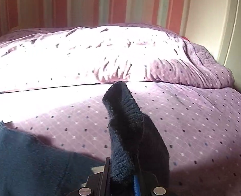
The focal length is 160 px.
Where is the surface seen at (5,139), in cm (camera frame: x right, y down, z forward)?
(-29.9, 9.6, 32.4)

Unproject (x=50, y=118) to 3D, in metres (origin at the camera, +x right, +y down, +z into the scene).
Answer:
(-0.203, 0.055, 0.425)

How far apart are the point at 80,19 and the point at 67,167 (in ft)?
4.490

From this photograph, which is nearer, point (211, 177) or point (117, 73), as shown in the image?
point (211, 177)

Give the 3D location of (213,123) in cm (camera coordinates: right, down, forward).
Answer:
(29.5, 7.1, 43.6)

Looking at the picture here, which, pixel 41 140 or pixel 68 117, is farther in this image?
pixel 68 117

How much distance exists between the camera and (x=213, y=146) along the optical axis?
359 mm

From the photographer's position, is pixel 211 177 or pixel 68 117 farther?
pixel 68 117

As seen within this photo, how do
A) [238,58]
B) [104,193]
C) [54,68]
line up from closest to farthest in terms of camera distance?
1. [104,193]
2. [54,68]
3. [238,58]

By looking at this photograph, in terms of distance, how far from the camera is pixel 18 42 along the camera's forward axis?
0.639 metres

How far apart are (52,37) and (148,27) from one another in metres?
0.732

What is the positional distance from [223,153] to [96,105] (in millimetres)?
396

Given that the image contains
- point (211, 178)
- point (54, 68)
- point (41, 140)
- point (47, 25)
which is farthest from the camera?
point (47, 25)

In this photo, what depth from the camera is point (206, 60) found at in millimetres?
777

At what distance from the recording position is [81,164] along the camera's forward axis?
0.300 meters

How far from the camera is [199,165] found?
0.312 m

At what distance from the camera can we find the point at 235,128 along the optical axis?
1.392ft

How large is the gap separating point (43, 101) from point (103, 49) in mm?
328

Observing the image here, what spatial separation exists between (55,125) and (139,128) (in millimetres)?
342

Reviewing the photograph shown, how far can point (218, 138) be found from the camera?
0.381 metres

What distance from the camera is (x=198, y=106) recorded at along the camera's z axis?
0.514 metres

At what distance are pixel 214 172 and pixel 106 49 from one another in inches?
22.91

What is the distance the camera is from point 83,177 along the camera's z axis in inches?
10.82
